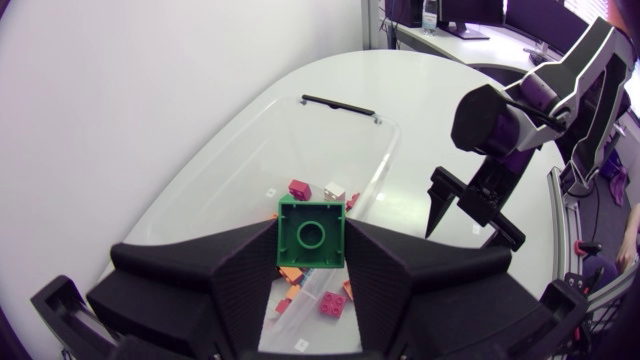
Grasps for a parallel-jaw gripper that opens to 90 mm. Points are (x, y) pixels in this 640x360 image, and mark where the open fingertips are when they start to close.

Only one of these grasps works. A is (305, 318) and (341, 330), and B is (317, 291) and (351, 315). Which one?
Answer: B

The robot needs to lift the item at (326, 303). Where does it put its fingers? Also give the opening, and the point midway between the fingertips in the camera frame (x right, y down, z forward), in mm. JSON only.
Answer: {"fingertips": [[315, 299], [350, 310]], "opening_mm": 53, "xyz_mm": [31, 202, 277]}

